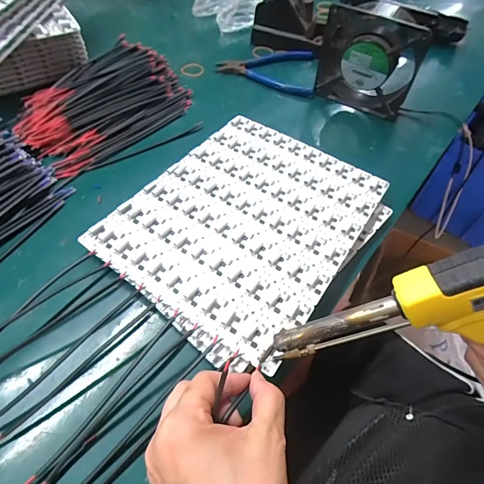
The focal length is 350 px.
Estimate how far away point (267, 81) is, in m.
0.520
